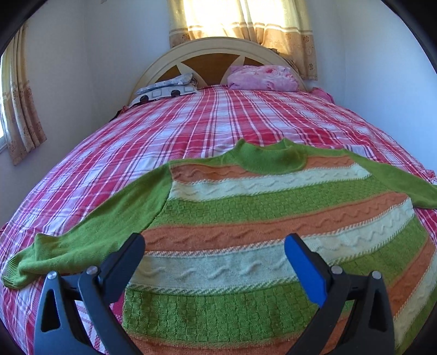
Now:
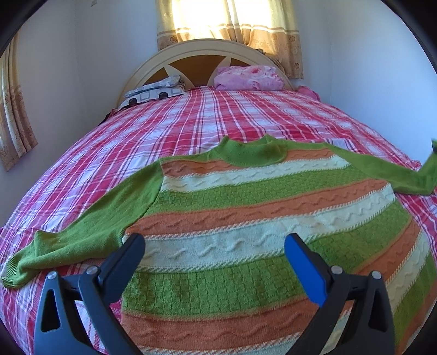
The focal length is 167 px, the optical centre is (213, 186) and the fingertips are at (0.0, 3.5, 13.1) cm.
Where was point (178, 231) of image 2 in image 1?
[187, 249]
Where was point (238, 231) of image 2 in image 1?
[254, 252]
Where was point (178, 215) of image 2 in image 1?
[187, 230]
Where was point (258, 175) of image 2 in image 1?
[276, 184]
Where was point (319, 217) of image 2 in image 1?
[342, 237]
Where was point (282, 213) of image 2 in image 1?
[303, 232]
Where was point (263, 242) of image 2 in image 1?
[281, 266]
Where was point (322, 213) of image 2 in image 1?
[345, 232]
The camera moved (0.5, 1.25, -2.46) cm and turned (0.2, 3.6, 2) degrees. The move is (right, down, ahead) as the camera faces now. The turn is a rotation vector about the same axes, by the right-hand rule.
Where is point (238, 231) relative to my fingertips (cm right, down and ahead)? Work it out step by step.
In image 1: (254, 252)
Lens distortion: too large to triangulate
Depth ≈ 16.5 cm
Right of the camera ≈ 2.6 cm
Down from the camera ≈ 4.6 cm
From the fingertips = (right, down, depth) − fingertips = (2.6, 4.6, 16.5) − (0.0, 3.5, 13.1) = (2.6, 1.1, 3.4) cm
Is that point where the fingertips would close? no
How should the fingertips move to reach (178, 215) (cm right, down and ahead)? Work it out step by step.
In image 1: (187, 230)
Lens distortion: small
With the camera's turn undone = (187, 230) rotated by (-0.2, -3.6, -2) degrees = (178, 232)
Disparity in y = 232 − 215 = 17 px
Pixels from centre = 232 − 186 = 46 px
Depth = (focal length × move down − pixels from centre × move ahead) / disparity = (167 × 1.25 − 46 × (-2.46)) / 17 = (208.75 − (-113.16)) / 17 = 321.91 / 17 = 18.9 cm
Right of the camera = (x − centre x) × depth / focal length = (178 − 213) × 18.9 / 167 = -4.0 cm
Down from the camera = (y − centre y) × depth / focal length = (215 − 186) × 18.9 / 167 = 3.3 cm
From the fingertips = (right, down, depth) − fingertips = (-4.0, 3.3, 18.9) − (0.0, 3.5, 13.1) = (-4.0, -0.2, 5.8) cm
Is that point where the fingertips would close? no
